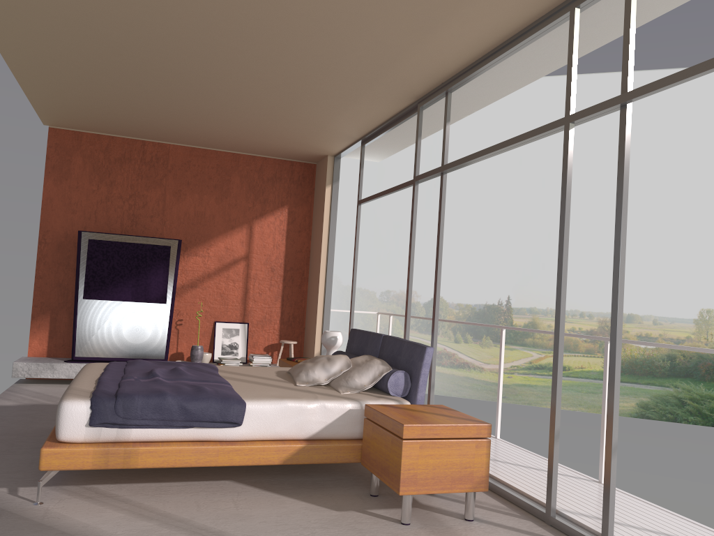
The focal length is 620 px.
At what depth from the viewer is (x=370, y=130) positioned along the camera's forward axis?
7031 mm

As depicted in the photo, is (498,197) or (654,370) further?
(498,197)

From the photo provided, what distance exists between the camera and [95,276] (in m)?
7.51

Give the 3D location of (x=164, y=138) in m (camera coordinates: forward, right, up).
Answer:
(8.03, -2.50, 1.68)

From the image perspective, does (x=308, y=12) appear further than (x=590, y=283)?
No

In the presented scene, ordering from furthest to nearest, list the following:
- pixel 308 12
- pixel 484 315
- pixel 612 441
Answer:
pixel 484 315
pixel 308 12
pixel 612 441

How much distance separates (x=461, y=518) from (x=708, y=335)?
2136 centimetres

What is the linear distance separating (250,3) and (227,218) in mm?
4593

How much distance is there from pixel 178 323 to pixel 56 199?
2.16 m

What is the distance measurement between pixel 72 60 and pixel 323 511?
14.3 ft

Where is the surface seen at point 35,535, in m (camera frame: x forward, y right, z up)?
(2.98, -1.55, -1.29)

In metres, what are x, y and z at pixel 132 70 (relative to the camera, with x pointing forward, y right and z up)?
(5.56, -2.01, 1.78)

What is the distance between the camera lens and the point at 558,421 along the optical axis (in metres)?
3.62

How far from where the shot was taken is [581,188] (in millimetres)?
23295

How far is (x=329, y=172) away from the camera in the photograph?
8361 millimetres

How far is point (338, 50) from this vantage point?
15.8 feet

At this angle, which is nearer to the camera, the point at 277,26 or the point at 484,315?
the point at 277,26

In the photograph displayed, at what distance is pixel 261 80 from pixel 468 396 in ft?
67.1

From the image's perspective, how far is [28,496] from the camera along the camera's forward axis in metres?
3.51

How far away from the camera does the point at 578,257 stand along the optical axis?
76.0 feet

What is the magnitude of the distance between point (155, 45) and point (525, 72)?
2.99m

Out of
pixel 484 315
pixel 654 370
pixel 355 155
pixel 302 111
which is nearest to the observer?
pixel 302 111

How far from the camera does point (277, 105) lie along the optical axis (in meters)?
6.33
